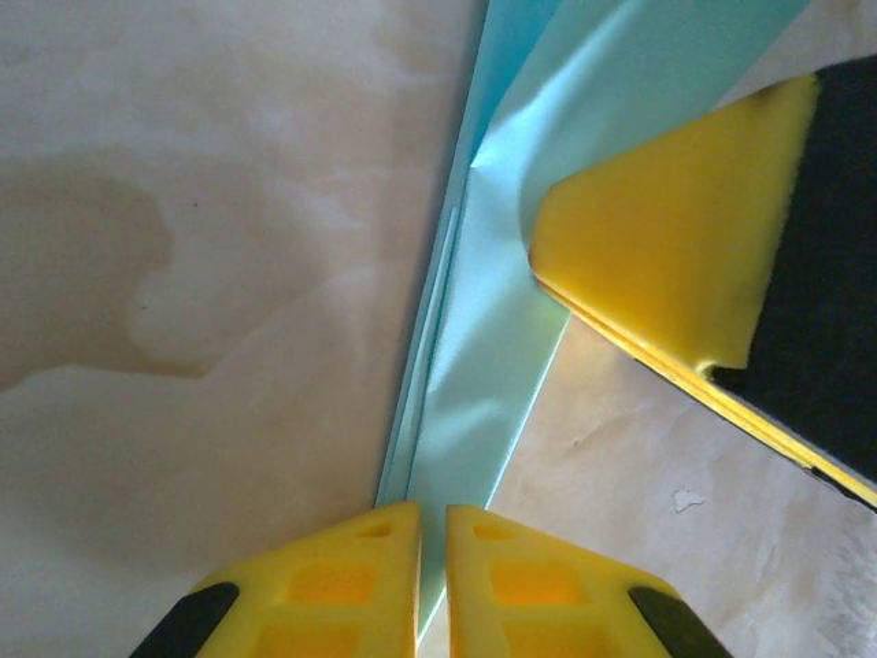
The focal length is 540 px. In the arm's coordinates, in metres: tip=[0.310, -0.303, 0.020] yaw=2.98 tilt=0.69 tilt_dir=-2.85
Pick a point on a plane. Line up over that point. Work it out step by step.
Plane: pixel (478, 369)
Going straight down, the gripper lands at: (416, 517)
Gap right in the image ≈ 0.012 m
Gap up in the image ≈ 0.026 m
Image right, in the arm's axes = (cos(yaw), sin(yaw)) = (cos(2.98), sin(2.98)) = (-0.987, 0.161)
Image up, in the arm's axes = (-sin(yaw), cos(yaw)) = (-0.161, -0.987)
Move = gap right × image right + gap up × image up = 0.012 × (-0.987, 0.161) + 0.026 × (-0.161, -0.987) = (-0.016, -0.024) m
Goal = tip + move = (0.310, -0.303) + (-0.016, -0.024) = (0.294, -0.327) m
Distance to move = √((-0.016)² + (-0.024)²) = 0.029 m
Already lined up (within 0.02 m)? 0.029 ≥ 0.02, so no
